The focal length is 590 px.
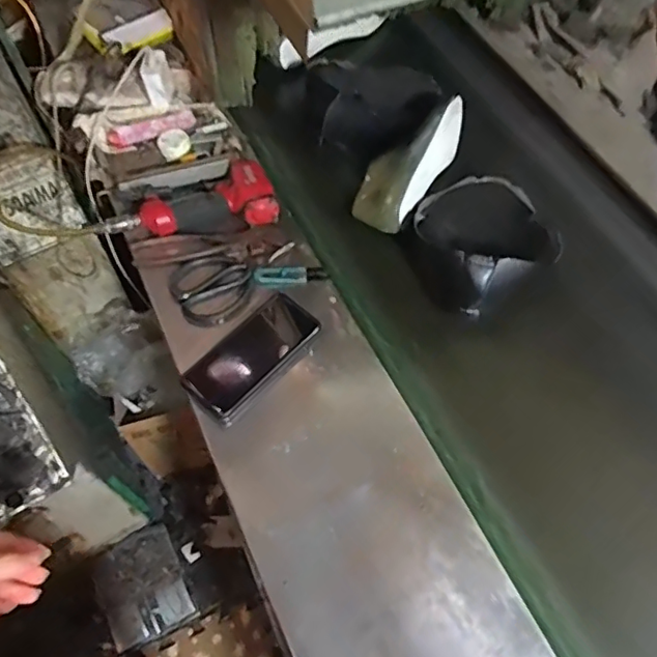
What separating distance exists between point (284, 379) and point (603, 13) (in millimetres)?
881

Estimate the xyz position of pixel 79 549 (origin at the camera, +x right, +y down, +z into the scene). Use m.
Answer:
(-0.523, 0.464, 1.238)

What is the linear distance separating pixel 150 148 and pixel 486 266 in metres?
0.558

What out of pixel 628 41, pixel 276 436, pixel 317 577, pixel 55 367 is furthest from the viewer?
pixel 55 367

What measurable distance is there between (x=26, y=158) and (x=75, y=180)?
10.3cm

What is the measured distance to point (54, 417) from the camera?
1.004 meters

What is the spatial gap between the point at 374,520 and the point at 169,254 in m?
0.437

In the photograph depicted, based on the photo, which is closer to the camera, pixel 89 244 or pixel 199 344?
pixel 199 344

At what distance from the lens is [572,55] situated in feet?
3.321

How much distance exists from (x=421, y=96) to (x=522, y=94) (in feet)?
0.643

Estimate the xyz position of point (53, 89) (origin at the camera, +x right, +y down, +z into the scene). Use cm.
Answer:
(-47.6, -41.3, 102.1)

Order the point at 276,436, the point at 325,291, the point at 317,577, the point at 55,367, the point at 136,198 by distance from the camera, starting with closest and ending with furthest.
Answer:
the point at 317,577, the point at 276,436, the point at 325,291, the point at 136,198, the point at 55,367

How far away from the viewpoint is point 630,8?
1008mm

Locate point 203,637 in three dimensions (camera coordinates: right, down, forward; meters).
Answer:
(-0.276, 0.683, 1.303)

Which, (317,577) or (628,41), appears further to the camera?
(628,41)

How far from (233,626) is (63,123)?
108.7 centimetres

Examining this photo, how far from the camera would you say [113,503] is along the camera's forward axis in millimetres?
1166

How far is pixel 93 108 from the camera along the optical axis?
40.02 inches

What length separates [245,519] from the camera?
2.032ft

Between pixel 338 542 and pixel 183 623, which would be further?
pixel 183 623

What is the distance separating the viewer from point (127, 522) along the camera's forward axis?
4.369 feet

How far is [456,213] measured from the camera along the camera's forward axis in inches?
36.15

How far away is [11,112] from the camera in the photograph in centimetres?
113.4
